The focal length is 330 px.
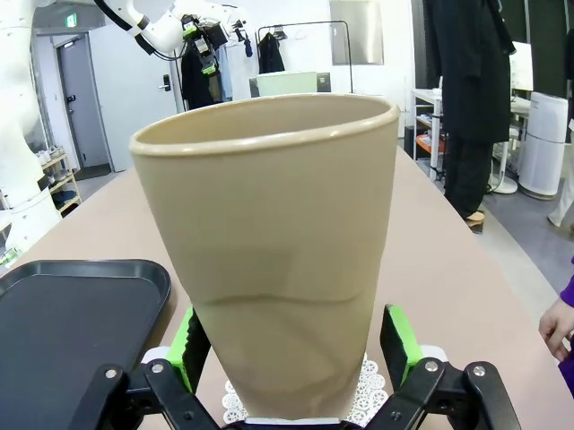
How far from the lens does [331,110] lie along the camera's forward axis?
12.0 centimetres

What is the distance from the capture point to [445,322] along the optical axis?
20.8 centimetres

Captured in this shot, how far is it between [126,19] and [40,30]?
3.267m

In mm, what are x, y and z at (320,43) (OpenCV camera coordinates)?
(330, -2078, 3357)

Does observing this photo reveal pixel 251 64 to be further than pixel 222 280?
Yes

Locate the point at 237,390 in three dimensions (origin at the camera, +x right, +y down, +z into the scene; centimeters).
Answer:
(-2.3, 7.1, 12.4)

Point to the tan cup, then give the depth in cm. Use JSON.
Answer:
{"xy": [269, 251], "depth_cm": 7.2}

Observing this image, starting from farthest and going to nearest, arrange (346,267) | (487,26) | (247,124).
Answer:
1. (487,26)
2. (247,124)
3. (346,267)

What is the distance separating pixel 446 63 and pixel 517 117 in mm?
1447

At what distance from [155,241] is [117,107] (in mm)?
4076

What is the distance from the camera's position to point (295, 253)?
0.240 feet

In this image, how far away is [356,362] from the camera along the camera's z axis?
0.115 meters

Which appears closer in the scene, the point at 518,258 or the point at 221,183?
the point at 221,183

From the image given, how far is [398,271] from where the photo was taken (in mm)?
268

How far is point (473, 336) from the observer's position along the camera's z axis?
0.630 ft

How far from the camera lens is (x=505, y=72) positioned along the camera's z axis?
1356 mm

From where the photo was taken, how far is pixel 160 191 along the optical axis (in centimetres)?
6.9

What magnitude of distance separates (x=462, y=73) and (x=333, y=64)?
2.320 metres
